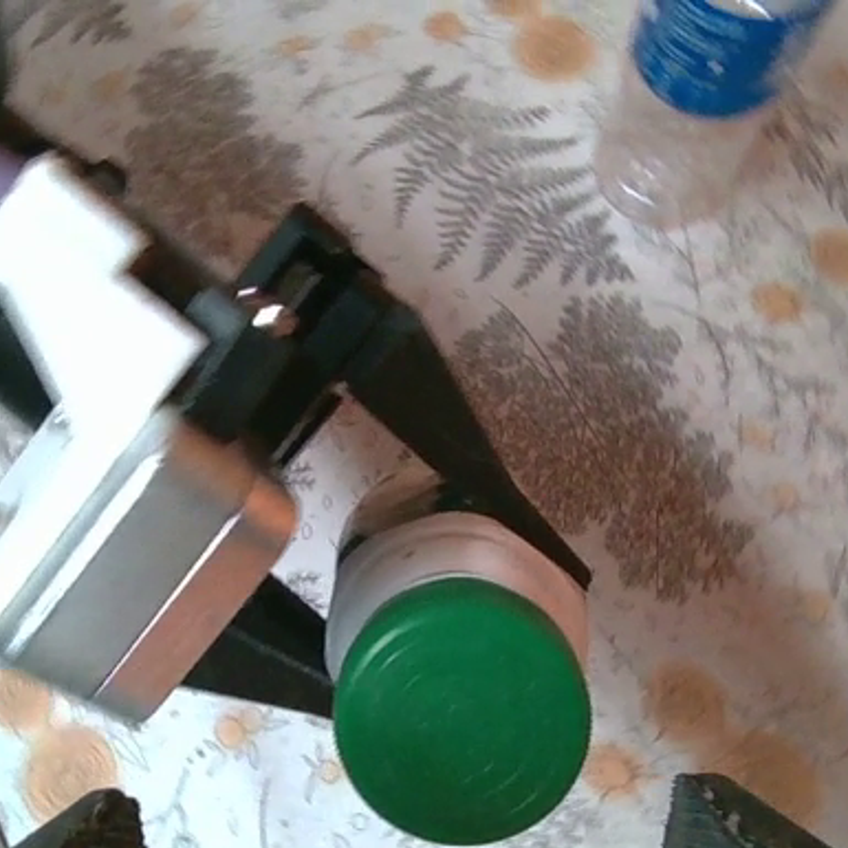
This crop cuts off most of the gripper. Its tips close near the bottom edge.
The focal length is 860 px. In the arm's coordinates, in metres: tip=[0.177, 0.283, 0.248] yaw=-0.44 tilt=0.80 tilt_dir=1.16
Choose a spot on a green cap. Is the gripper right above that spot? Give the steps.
Green cap: pixel (463, 692)
Spot straight below the gripper: (415, 825)
Gap right in the image ≈ 0.008 m
Gap up in the image ≈ 0.019 m
Image right, in the arm's axes = (cos(yaw), sin(yaw)) = (cos(-0.44), sin(-0.44)) = (0.905, -0.426)
Image up, in the arm's axes = (-sin(yaw), cos(yaw)) = (0.426, 0.905)
Move = gap right * image right + gap up * image up = 0.008 * (0.905, -0.426) + 0.019 * (0.426, 0.905) = (0.015, 0.014) m
New position = tip + move = (0.177, 0.283) + (0.015, 0.014) = (0.192, 0.297) m
Length of the move = sqrt(0.015^2 + 0.014^2) = 0.021 m
Lined up (within 0.02 m)? 0.021 >= 0.02, so no
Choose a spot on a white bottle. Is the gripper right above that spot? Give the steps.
White bottle: pixel (708, 64)
Spot straight below the gripper: (415, 825)
Gap right in the image ≈ 0.107 m
Gap up in the image ≈ 0.256 m
Image right, in the arm's axes = (cos(yaw), sin(yaw)) = (cos(-0.44), sin(-0.44)) = (0.905, -0.426)
Image up, in the arm's axes = (-sin(yaw), cos(yaw)) = (0.426, 0.905)
Move = gap right * image right + gap up * image up = 0.107 * (0.905, -0.426) + 0.256 * (0.426, 0.905) = (0.206, 0.186) m
New position = tip + move = (0.177, 0.283) + (0.206, 0.186) = (0.383, 0.469) m
Length of the move = sqrt(0.206^2 + 0.186^2) = 0.278 m
Lined up (within 0.02 m)? 0.278 >= 0.02, so no
